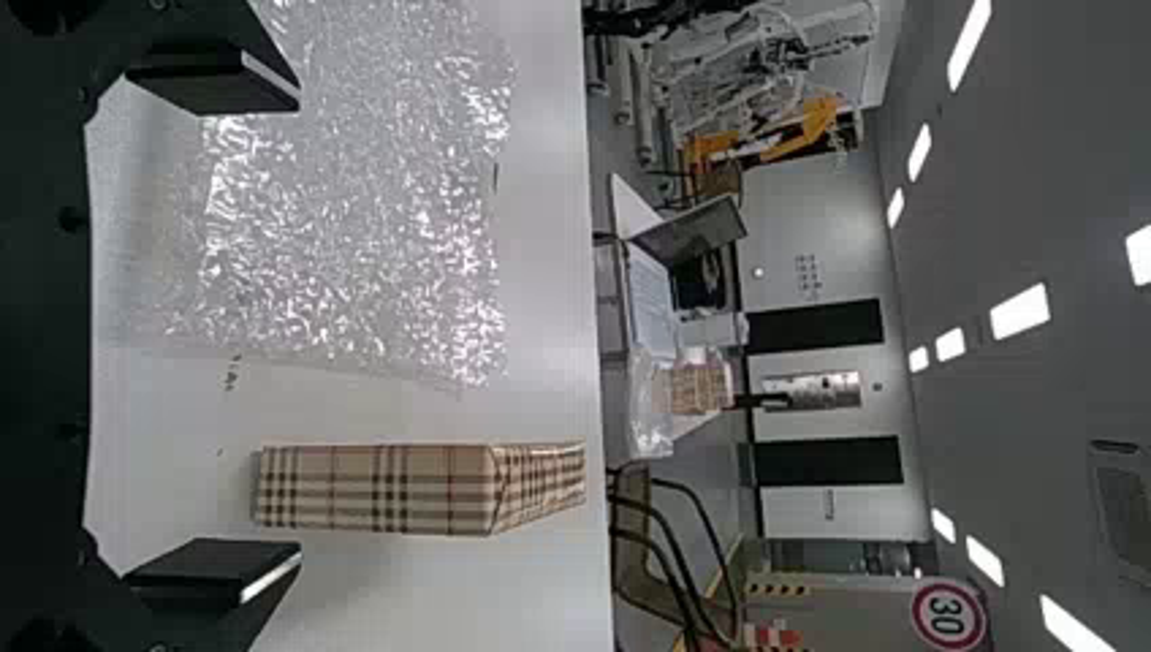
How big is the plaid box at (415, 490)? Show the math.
Actual size ≈ 14.2 cm
Endpoints: (253, 490), (585, 490)
Size in pixels = 585 - 253 = 332 px
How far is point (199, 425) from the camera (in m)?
0.224
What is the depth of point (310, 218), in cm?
26.8
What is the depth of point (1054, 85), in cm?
377.3
